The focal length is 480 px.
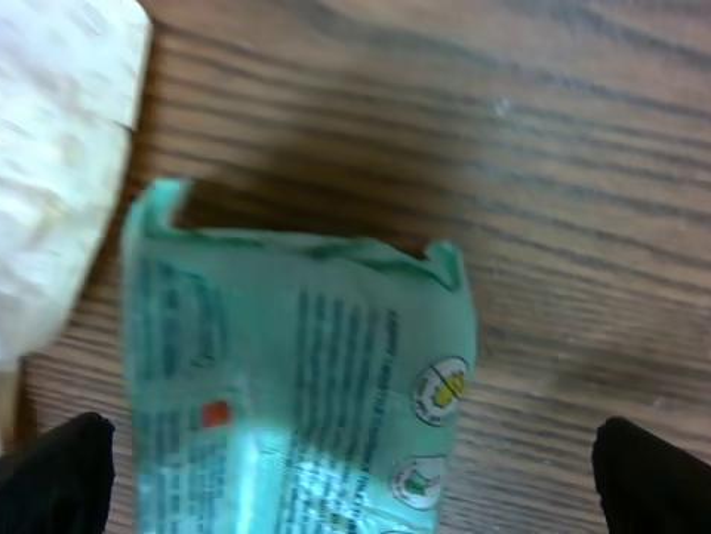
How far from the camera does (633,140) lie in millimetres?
103

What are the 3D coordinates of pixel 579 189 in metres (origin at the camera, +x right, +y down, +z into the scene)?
(0.050, -0.017, 0.106)

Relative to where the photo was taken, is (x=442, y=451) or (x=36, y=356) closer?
(x=442, y=451)

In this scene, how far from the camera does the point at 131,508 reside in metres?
0.131

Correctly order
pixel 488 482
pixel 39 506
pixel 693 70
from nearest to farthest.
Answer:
pixel 39 506
pixel 693 70
pixel 488 482

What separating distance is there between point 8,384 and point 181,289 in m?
0.076

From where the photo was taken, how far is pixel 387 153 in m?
0.108

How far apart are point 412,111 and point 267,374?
64mm

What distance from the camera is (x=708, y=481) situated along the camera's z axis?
0.066 metres

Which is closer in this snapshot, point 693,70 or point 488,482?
point 693,70

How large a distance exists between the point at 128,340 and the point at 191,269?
0.061 ft

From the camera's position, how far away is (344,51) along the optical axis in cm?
10.5

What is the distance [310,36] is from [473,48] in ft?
0.117

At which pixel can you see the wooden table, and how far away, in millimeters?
(606,177), 105 millimeters

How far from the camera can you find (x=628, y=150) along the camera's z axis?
10.3cm

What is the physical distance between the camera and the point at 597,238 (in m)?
0.107

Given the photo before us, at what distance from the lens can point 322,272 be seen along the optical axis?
0.266 feet

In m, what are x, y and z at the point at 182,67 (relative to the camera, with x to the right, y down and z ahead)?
(-0.039, -0.045, 0.109)
